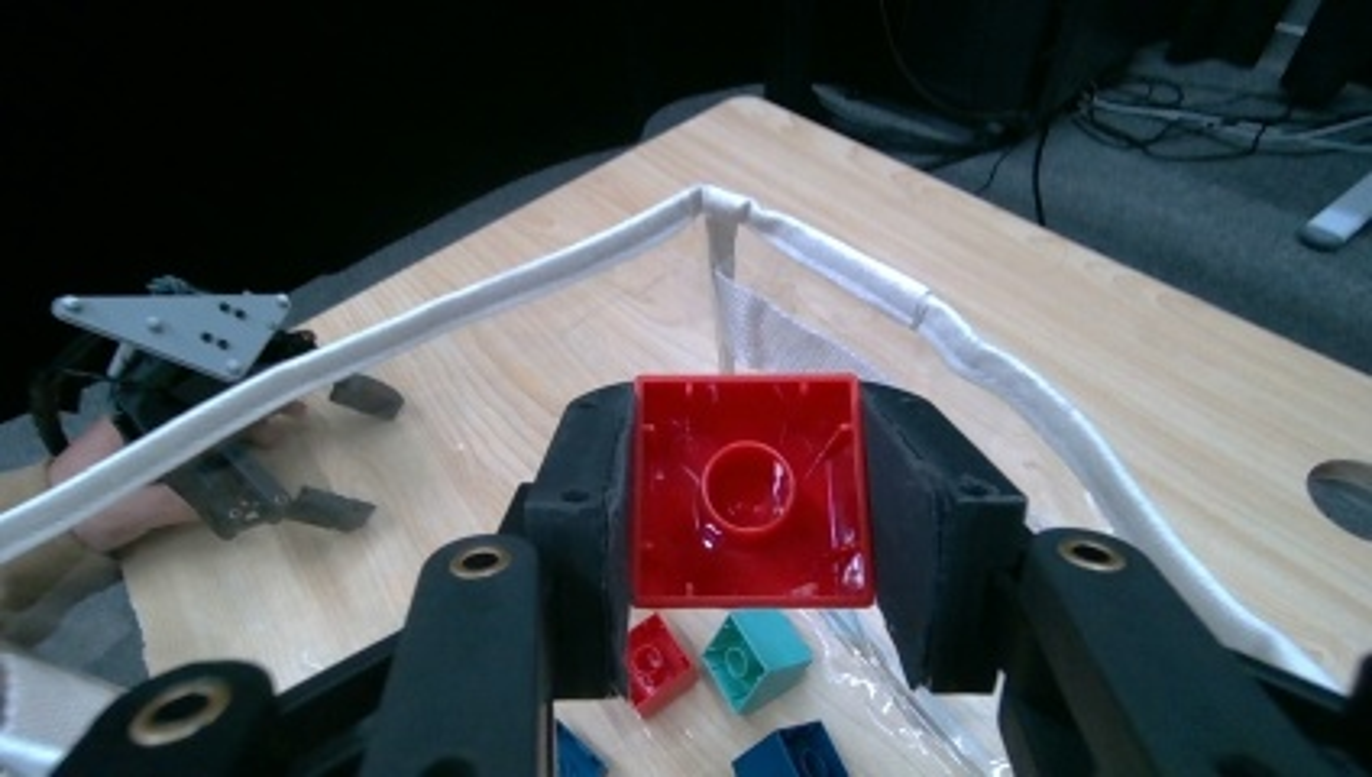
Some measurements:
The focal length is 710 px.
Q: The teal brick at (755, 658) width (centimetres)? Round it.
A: 4cm
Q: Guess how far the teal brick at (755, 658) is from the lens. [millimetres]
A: 303mm
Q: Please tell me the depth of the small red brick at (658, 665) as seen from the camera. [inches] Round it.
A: 12in
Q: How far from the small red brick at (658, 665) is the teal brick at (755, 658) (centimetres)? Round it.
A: 4cm
